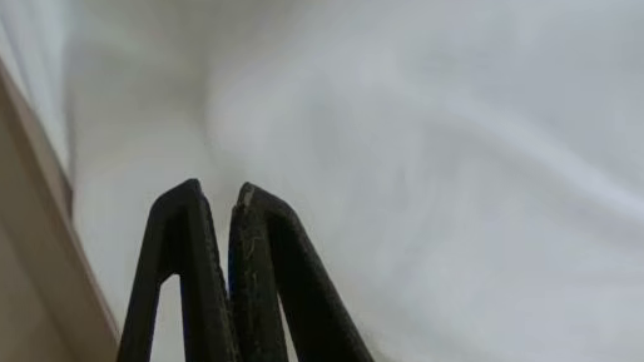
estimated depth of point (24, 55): 34.0 centimeters
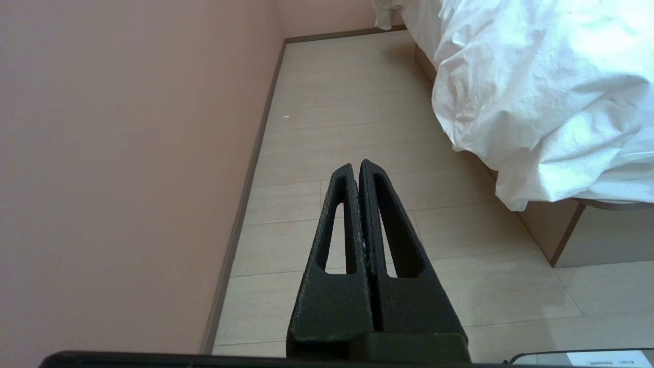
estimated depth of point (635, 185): 60.2 centimeters
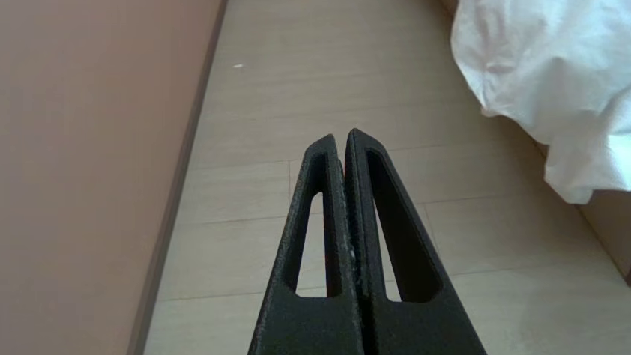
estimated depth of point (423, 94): 139.8 centimeters
